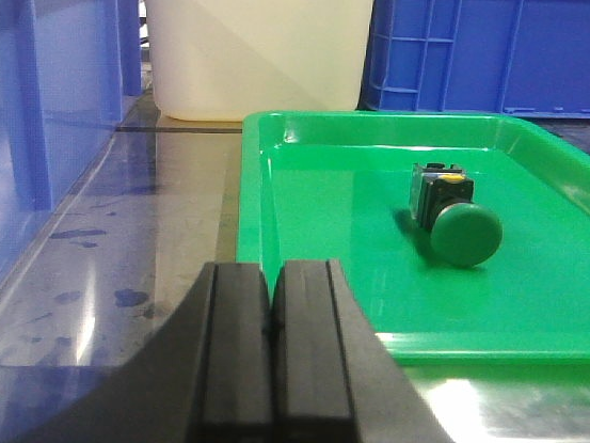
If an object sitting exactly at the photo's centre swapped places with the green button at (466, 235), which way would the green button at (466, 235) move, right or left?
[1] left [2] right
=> 1
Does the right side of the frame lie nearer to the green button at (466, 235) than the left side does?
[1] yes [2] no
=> 1
